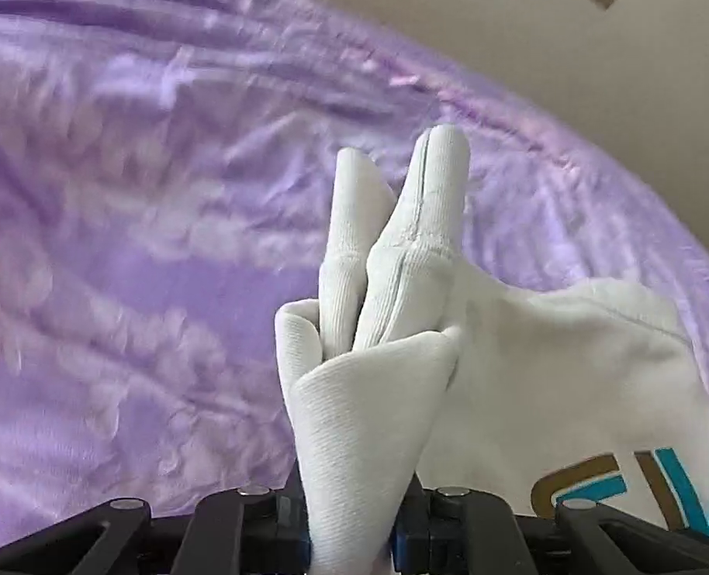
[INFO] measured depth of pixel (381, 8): 168.3 cm.
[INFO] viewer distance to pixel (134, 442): 26.4 cm.
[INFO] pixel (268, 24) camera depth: 79.8 cm.
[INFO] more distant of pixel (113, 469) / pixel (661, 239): Pixel (661, 239).
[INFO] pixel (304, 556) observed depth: 9.7 cm.
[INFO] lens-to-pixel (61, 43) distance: 43.2 cm.
